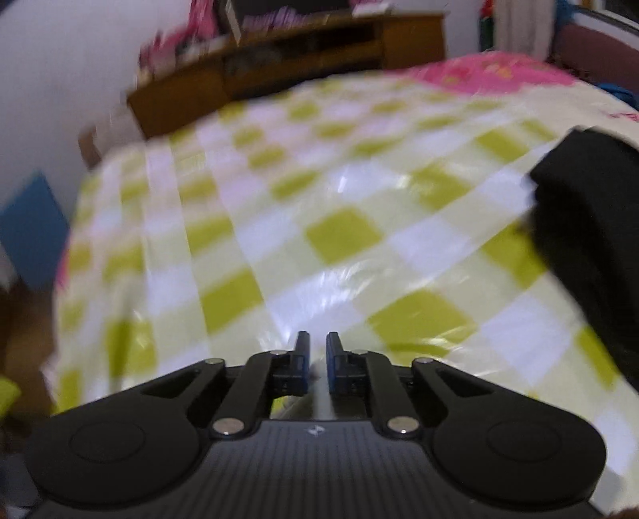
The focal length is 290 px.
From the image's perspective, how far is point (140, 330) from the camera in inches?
9.30

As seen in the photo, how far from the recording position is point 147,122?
2.959 feet

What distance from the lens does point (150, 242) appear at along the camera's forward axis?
31.5 centimetres

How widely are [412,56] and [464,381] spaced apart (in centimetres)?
140.7

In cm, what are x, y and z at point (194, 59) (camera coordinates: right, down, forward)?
(-43.7, -75.1, 81.2)

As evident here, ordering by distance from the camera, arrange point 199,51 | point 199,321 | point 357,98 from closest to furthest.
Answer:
point 199,321 → point 357,98 → point 199,51

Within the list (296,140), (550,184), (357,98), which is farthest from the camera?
(357,98)

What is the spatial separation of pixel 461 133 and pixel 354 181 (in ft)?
0.506

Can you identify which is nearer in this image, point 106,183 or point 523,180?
point 523,180

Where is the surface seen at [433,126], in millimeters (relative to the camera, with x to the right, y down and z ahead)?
(155, -185, 336)

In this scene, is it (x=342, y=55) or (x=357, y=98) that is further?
(x=342, y=55)

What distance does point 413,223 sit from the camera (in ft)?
0.802

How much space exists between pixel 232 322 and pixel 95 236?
319 millimetres

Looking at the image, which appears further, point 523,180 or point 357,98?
point 357,98

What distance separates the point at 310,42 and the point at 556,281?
1.341 m

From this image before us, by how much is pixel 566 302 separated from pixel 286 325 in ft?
0.698

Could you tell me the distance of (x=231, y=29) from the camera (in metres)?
0.867

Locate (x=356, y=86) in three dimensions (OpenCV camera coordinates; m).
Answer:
(0.088, -0.392, 0.552)

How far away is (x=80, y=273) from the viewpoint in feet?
1.033

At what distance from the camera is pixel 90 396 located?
0.180 m

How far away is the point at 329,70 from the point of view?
3.241 ft

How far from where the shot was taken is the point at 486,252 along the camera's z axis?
0.682 ft

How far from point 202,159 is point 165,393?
45.6 centimetres
